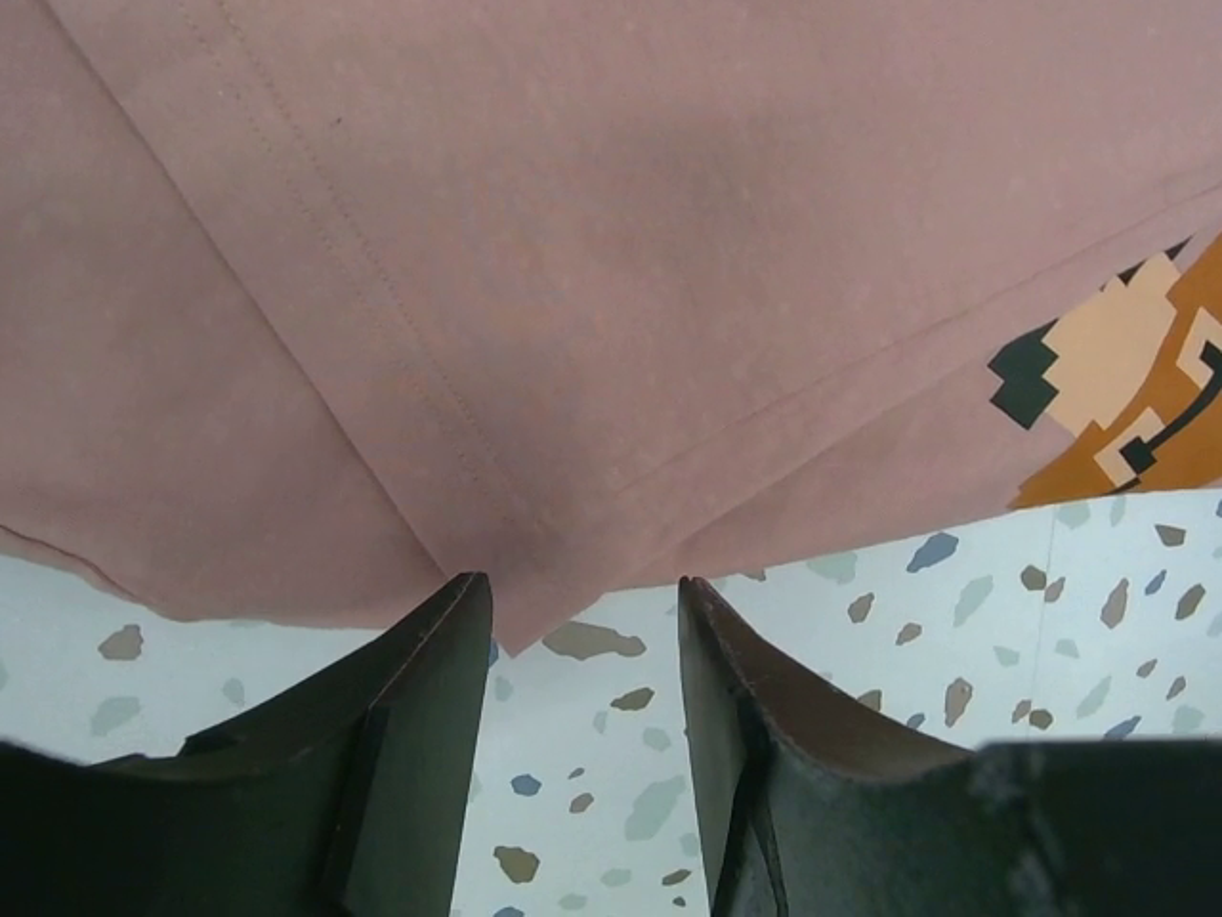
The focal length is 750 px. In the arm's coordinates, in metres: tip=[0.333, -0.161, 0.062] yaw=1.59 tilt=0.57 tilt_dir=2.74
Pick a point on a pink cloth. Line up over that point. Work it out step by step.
Pink cloth: pixel (548, 295)
Going straight down, the gripper lands at: (539, 497)
Gap right in the picture: about 0.003 m
Gap up in the picture: about 0.052 m
Picture right, in the arm's axes = (cos(yaw), sin(yaw)) = (cos(1.59), sin(1.59)) = (-0.019, 1.000)
Picture up, in the arm's axes = (-sin(yaw), cos(yaw)) = (-1.000, -0.019)
Move = gap right * picture right + gap up * picture up = 0.003 * (-0.019, 1.000) + 0.052 * (-1.000, -0.019) = (-0.052, 0.002) m
Goal = tip + move = (0.333, -0.161) + (-0.052, 0.002) = (0.281, -0.159) m
Distance to move = sqrt((-0.052)^2 + 0.002^2) = 0.052 m
Already lined up (within 0.02 m)? 0.052 >= 0.02, so no
